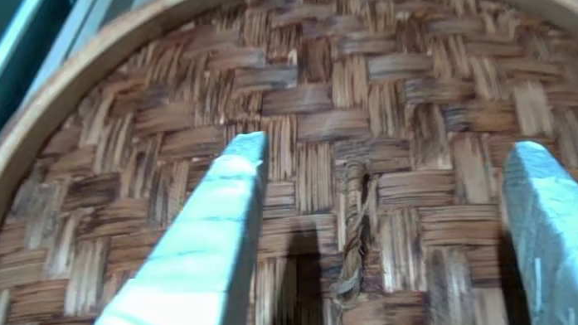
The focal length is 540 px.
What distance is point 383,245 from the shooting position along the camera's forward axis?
6.85 inches

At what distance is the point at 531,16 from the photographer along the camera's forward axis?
8.58 inches

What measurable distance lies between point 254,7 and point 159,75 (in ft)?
0.175

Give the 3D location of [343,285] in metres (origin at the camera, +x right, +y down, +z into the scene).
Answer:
(0.018, 0.039, 0.170)

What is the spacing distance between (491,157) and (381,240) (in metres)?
0.050

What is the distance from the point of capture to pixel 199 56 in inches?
9.20

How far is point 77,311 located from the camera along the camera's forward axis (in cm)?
18.0

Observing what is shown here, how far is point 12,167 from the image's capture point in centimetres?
20.9

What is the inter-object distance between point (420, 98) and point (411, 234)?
58 mm

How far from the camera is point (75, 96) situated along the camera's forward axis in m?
0.227

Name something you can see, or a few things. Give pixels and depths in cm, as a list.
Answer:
- lid (392,139): 19.5 cm

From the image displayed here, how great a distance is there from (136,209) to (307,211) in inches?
2.41

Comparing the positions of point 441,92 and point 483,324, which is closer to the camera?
point 483,324

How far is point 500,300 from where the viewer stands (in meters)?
0.160

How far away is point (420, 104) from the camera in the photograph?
20.1 centimetres

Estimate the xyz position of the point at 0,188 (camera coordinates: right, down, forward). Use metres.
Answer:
(-0.103, 0.009, 0.205)

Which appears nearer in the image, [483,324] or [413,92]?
[483,324]
